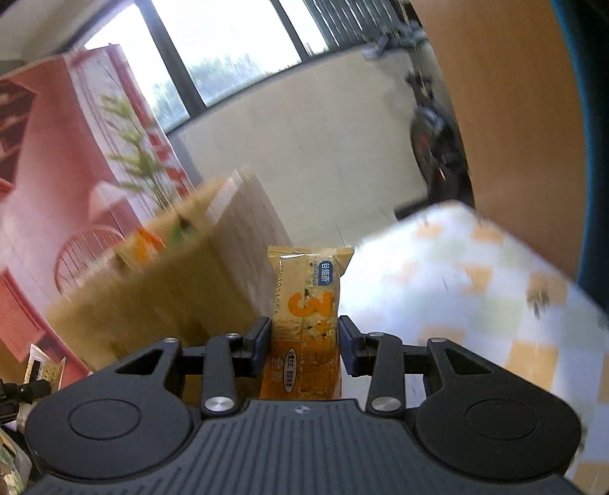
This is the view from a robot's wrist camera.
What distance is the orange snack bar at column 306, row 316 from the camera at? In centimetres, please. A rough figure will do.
13 cm
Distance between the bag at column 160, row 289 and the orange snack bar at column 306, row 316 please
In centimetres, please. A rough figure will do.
14 cm
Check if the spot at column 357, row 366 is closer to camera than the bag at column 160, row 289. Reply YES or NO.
YES
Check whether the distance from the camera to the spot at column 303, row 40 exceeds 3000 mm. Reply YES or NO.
NO
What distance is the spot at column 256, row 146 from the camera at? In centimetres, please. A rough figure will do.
158 cm
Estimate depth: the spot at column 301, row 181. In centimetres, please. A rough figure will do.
169 cm
